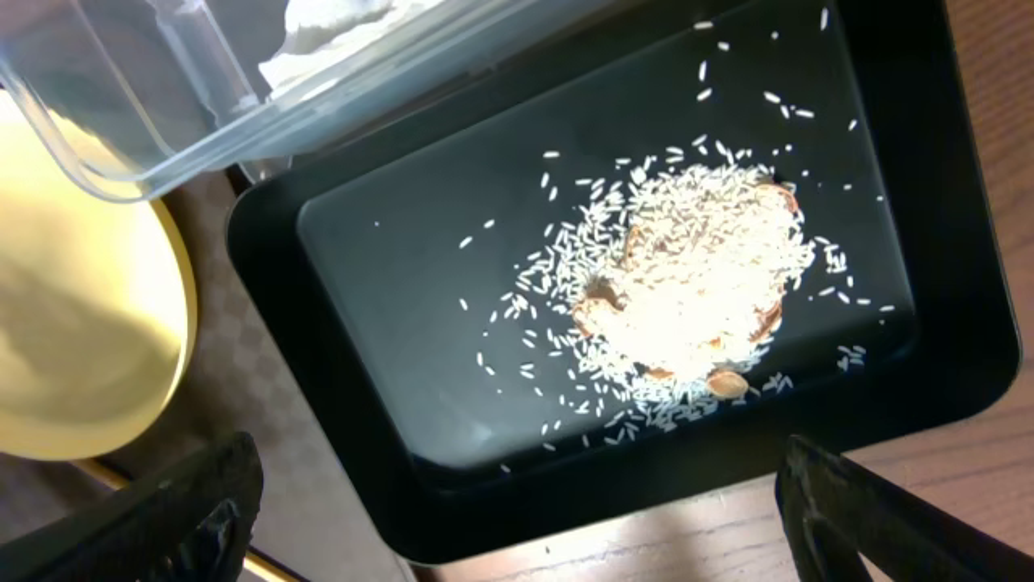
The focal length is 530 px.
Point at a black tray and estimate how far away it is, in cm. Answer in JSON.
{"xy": [349, 228], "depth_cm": 24.6}
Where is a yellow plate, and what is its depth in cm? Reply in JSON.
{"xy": [99, 299], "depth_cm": 27.0}
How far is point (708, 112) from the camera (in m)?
0.22
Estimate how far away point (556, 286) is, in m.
0.24
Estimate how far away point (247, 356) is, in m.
0.27
